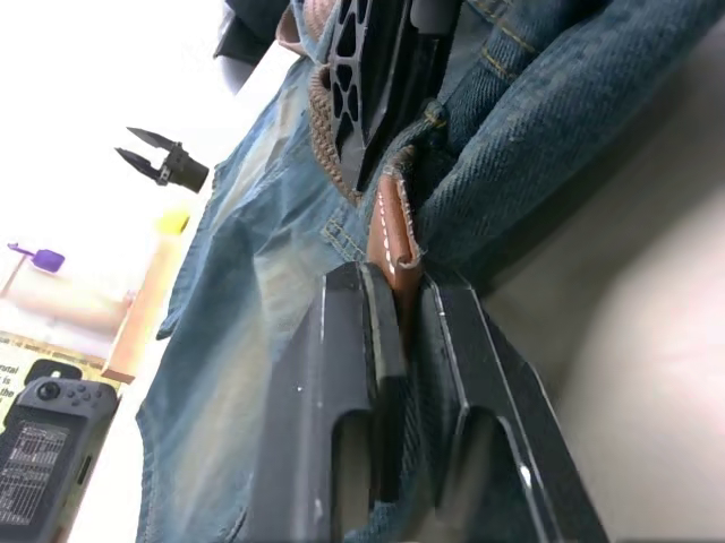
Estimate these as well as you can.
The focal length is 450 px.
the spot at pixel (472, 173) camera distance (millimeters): 95
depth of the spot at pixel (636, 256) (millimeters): 100
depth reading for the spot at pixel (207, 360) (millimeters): 310
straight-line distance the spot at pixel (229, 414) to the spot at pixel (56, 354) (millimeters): 436
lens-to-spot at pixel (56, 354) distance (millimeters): 551
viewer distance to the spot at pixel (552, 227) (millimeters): 121
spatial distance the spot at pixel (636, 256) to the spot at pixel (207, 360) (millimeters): 278
